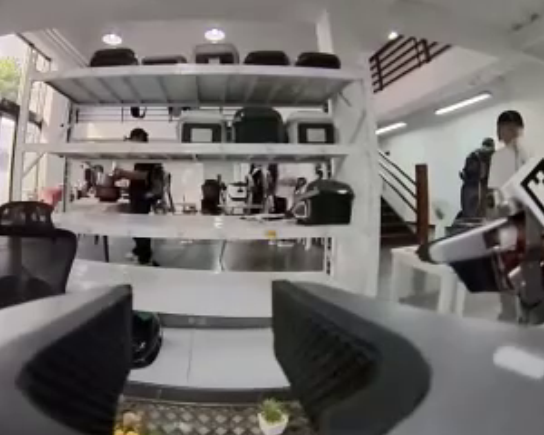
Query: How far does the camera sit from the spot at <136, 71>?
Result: 113 cm
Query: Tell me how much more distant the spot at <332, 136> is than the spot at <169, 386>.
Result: 88 cm
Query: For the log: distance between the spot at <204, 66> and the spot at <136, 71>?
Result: 36 cm
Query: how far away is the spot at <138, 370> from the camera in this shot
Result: 137 cm
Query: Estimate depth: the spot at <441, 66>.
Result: 355 cm
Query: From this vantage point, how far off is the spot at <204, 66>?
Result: 121 cm
